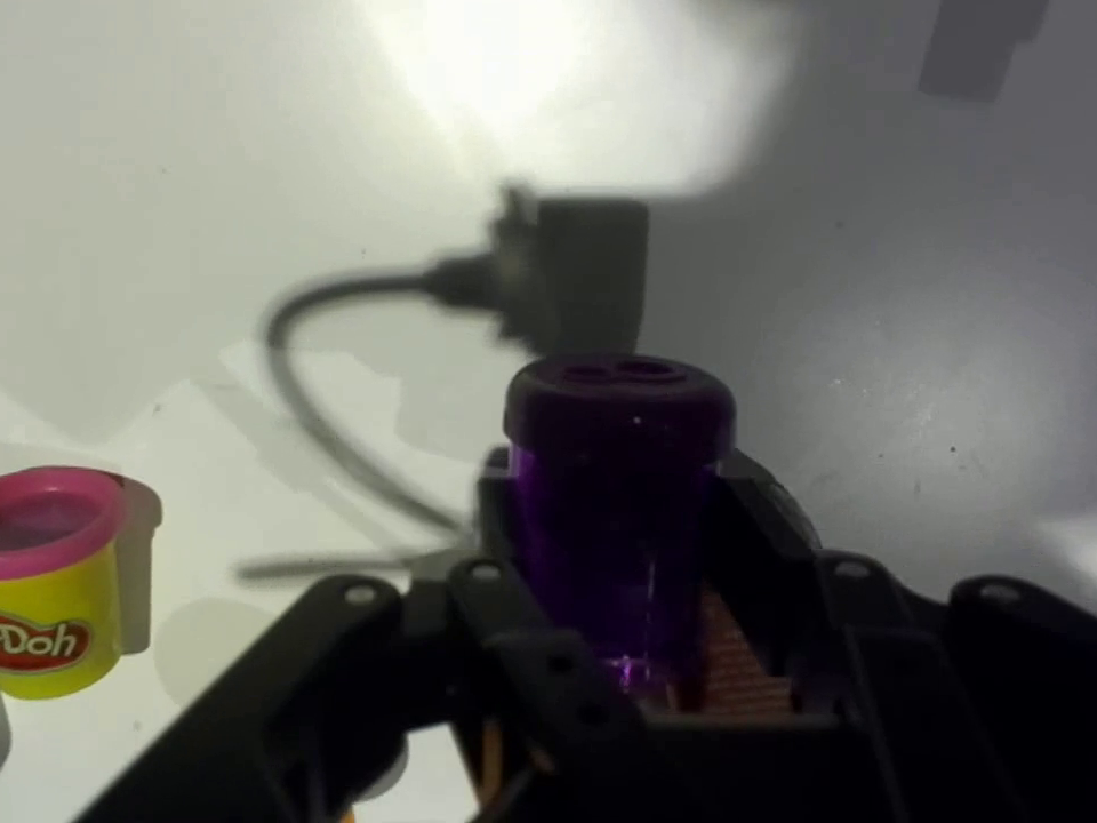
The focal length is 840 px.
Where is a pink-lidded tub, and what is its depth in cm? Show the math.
Pixel: (34, 589)
Endpoints: (25, 470), (25, 697)
Size in pixels = 697 - 470 = 227 px
Real size: about 6.7 cm
Depth = focal length * real size / size in pixels = 840 * 6.7 / 227 = 24.8 cm
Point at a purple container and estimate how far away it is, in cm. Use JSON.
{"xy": [618, 418], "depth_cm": 15.0}
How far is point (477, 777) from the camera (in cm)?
11.3
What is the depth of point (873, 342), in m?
0.223
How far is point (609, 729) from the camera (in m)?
0.086
